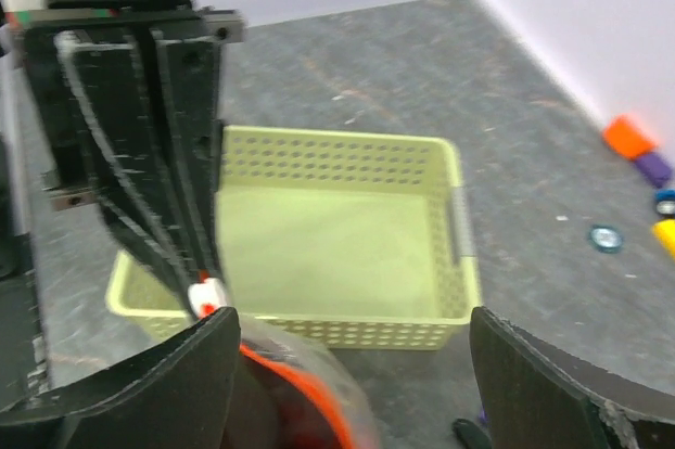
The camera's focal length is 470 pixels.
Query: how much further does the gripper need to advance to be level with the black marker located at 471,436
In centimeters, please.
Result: Roughly 5.1cm
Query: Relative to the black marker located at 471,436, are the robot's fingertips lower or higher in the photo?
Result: Higher
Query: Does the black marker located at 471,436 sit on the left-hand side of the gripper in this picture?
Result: No
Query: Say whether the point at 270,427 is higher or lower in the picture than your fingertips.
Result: Lower
